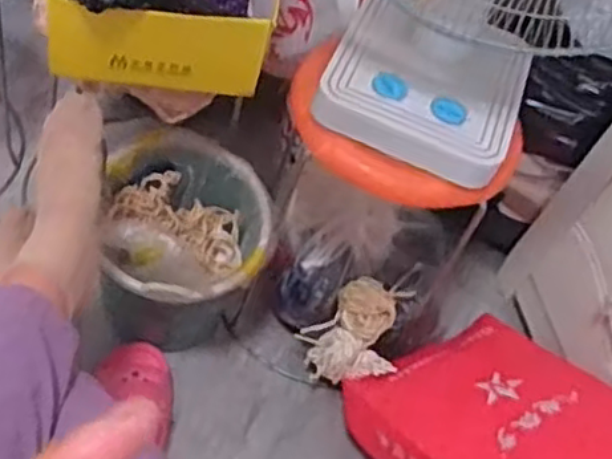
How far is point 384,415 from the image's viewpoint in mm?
1074

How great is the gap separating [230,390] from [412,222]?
14.90 inches

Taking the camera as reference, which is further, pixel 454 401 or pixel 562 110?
pixel 562 110

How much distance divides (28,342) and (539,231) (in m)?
0.92

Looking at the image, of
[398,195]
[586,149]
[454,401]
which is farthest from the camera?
[586,149]

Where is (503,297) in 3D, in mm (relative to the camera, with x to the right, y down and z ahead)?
(318, 109, 1412)

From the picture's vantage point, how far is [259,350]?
1.23 m

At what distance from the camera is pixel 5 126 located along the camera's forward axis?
1.28 m

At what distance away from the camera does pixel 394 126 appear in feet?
3.11

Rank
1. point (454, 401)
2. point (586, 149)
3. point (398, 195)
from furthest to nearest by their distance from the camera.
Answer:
point (586, 149)
point (454, 401)
point (398, 195)

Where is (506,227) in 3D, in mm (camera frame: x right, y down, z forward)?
(323, -7, 1402)

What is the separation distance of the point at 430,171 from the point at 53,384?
1.642 feet

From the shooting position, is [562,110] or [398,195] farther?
[562,110]

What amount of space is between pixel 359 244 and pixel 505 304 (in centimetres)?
33.4

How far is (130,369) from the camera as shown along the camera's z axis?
1.09m

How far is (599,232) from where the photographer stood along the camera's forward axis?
1208 millimetres

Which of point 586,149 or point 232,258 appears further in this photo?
point 586,149

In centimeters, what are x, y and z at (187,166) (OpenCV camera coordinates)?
(-16.6, -8.8, 111.0)

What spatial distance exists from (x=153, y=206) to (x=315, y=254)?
250mm

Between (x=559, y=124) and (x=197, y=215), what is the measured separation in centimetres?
59.6

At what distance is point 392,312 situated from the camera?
116.3 cm

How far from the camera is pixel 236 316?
122.1cm

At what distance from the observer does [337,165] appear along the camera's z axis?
3.066ft
